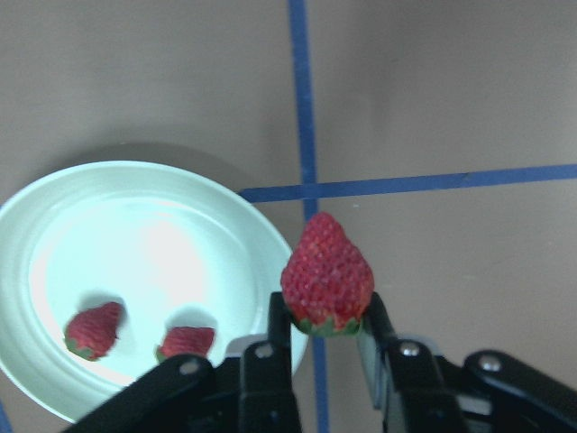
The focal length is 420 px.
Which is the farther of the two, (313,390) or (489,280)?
(313,390)

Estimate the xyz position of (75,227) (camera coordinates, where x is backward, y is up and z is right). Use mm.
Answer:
(-249, -8, -130)

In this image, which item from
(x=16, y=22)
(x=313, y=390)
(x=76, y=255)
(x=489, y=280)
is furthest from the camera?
(x=313, y=390)

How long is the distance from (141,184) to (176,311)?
3.62 inches

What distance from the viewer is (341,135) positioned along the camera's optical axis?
0.25 metres

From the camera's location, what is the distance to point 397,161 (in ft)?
0.85

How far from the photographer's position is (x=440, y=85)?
244mm

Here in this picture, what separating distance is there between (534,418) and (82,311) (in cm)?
25.0

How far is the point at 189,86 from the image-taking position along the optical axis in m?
0.23

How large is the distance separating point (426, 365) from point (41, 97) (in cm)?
23.4

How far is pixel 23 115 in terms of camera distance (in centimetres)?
23.1

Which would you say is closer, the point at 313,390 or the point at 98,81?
the point at 98,81

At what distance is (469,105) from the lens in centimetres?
25.0

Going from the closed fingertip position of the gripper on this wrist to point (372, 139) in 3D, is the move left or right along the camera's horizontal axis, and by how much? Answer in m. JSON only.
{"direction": "right", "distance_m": 0.035}

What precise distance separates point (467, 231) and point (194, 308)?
0.19 m

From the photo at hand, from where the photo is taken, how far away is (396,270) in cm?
28.8

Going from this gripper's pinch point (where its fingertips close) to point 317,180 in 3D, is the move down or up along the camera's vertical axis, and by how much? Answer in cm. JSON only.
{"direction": "up", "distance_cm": 6.0}

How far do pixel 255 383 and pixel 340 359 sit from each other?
231 millimetres

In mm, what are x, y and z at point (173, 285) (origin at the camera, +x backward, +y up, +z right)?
(-272, -45, -79)

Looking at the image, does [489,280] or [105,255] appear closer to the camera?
[105,255]

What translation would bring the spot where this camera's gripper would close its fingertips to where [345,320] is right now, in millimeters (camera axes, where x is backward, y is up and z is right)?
(22, 4, 5)

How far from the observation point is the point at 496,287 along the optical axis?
30.0 centimetres

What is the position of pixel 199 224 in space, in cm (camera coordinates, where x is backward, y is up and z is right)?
(-25.6, -0.6, -5.8)

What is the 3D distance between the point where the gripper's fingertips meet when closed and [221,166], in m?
0.13

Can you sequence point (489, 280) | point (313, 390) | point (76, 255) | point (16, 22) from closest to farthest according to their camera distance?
1. point (16, 22)
2. point (76, 255)
3. point (489, 280)
4. point (313, 390)

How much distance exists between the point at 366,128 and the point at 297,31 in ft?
0.22

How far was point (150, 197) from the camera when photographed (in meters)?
0.24
